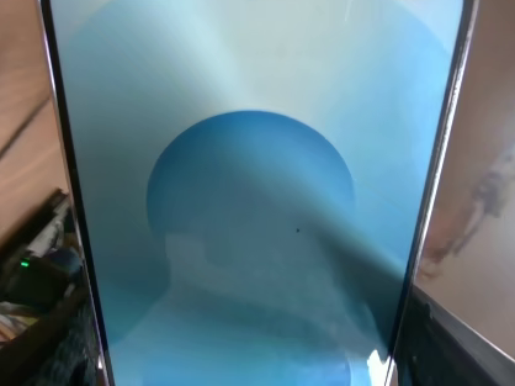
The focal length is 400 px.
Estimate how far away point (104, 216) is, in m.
0.08
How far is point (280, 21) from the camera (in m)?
0.07
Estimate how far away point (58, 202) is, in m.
0.59
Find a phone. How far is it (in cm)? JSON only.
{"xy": [255, 64], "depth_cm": 7.1}
